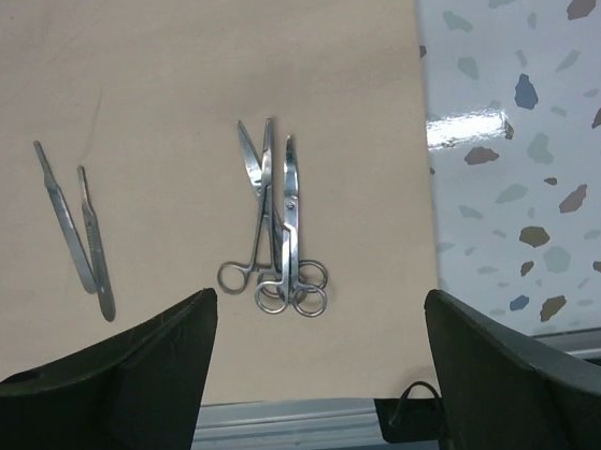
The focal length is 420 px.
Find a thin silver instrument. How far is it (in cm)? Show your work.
Pixel: (56, 197)
Endpoints: (36, 140), (92, 293)
Size in pixels = √((92 - 36)² + (293 - 140)²) = 163 px
Physical size ≈ 12.5 cm
Depth = focal length · physical size / size in pixels = 420 · 12.5 / 163 = 32.2 cm
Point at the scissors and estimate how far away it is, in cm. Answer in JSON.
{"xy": [259, 173], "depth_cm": 28.6}
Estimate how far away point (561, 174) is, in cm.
27.6
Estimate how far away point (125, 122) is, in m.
0.28
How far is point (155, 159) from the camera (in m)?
0.29
